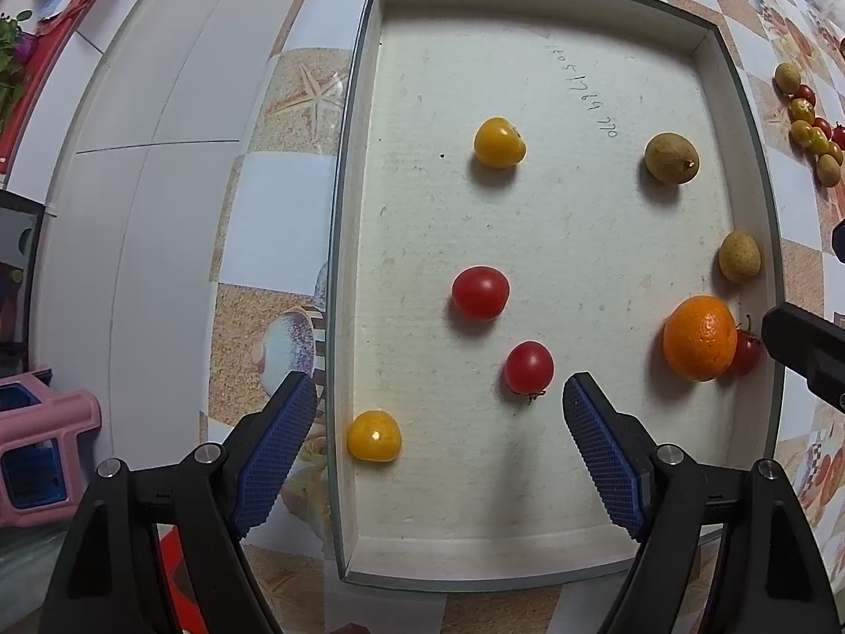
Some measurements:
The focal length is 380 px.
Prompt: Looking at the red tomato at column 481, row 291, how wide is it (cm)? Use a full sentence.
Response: The true width of the red tomato at column 481, row 291 is 2.3 centimeters.

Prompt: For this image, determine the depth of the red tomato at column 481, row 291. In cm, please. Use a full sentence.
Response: The red tomato at column 481, row 291 is at a depth of 14.5 centimeters.

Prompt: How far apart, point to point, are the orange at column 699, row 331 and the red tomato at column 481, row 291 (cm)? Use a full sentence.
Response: A straight line from the orange at column 699, row 331 to the red tomato at column 481, row 291 would be 9.6 centimeters long.

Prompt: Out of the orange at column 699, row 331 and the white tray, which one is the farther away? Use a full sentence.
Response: Comparing the white tray and the orange at column 699, row 331, the more distant object is the white tray.

